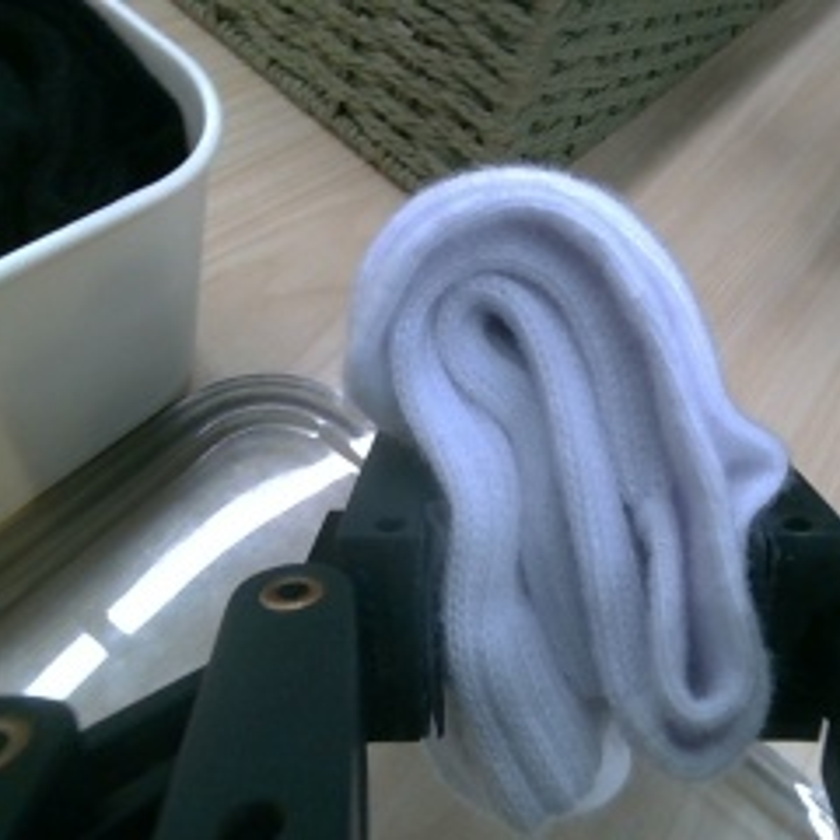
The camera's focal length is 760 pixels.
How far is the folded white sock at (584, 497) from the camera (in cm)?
8.0
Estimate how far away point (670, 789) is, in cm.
17.4
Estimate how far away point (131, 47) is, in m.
0.14
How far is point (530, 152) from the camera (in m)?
0.24
